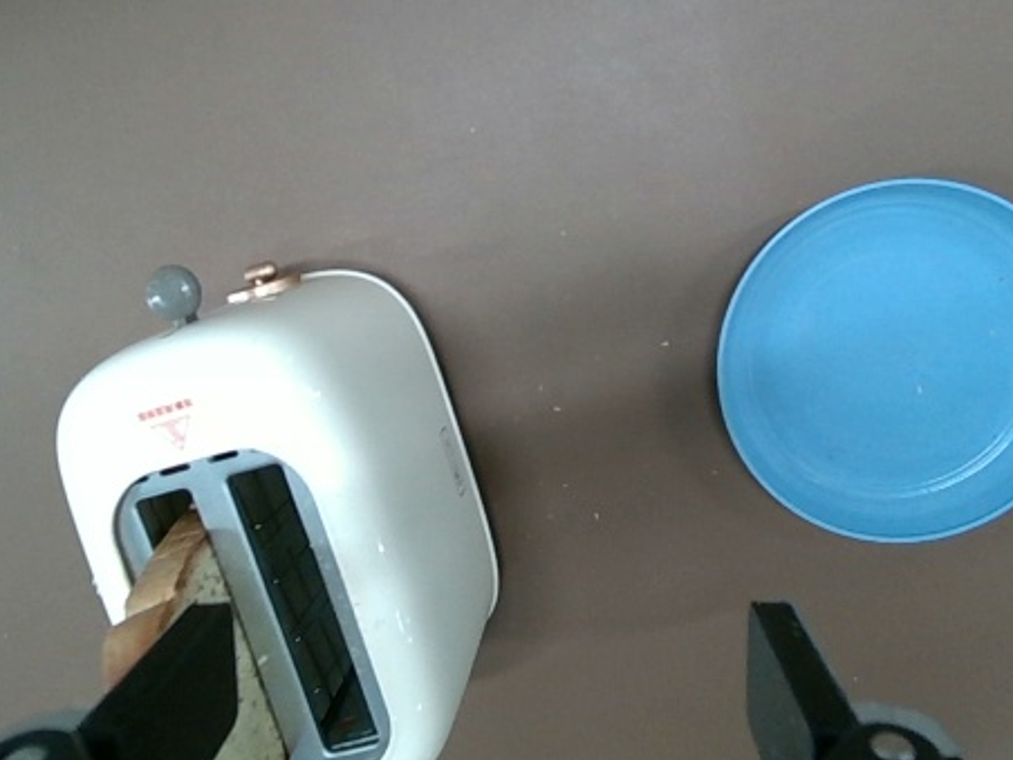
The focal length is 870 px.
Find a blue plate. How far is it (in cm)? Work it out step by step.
Location: (908, 359)
Endpoints: (907, 180), (907, 539)
Size in pixels = 539 - 180 = 359 px
True size ≈ 19.8 cm
Distance from the camera = focal length * true size / size in pixels = 870 * 19.8 / 359 = 48.0 cm
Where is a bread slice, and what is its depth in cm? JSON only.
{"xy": [180, 575], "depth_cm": 33.0}
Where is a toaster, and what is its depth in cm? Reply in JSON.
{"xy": [285, 415], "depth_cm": 34.2}
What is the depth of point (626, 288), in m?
0.489
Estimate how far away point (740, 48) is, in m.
0.464
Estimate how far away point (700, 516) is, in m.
0.507
